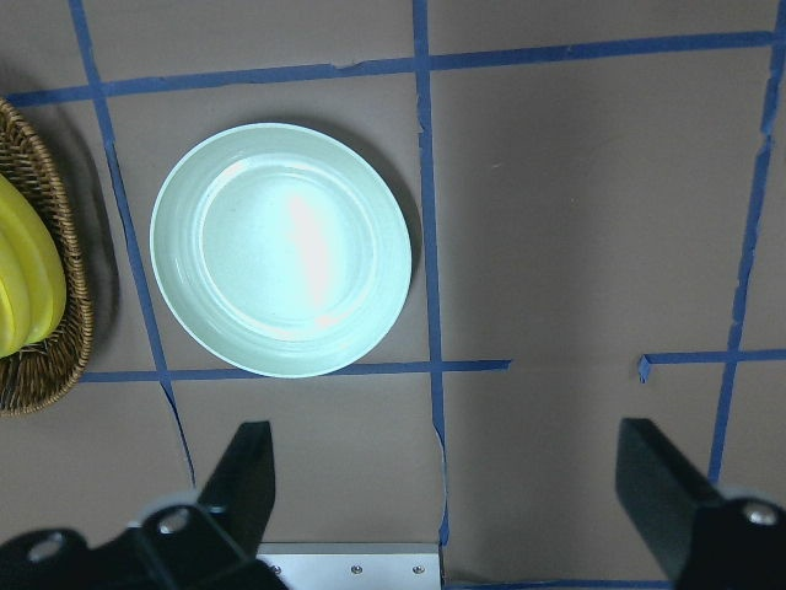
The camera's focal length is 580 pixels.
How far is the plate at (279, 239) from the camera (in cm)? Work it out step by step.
Actual size ≈ 19.5 cm
Opposite edges: (185, 155), (375, 345)
Apparent size = √((375 − 185)² + (345 − 155)²) = 269 px
Distance = focal length × actual size / apparent size = 580 × 19.5 / 269 = 42.0 cm
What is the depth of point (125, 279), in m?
0.469
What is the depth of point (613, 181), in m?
0.417
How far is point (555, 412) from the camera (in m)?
0.489
